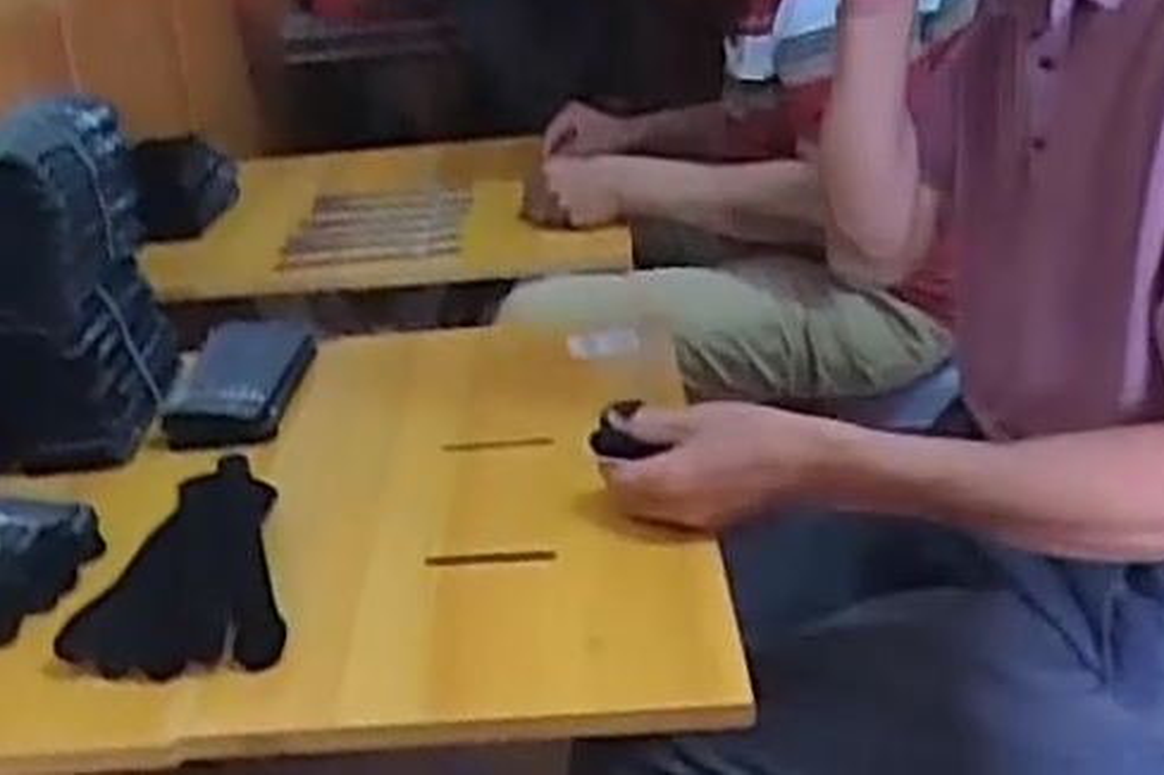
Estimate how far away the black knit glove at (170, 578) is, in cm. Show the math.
Opposite edges: (54, 640), (287, 638)
True size ≈ 14.0 cm
Apparent size = √((287 − 54)² + (640 − 638)²) = 233 px
Focal length ≈ 1410 px
Depth = focal length × true size ÷ apparent size = 1410 × 14.0 ÷ 233 = 84.7 cm
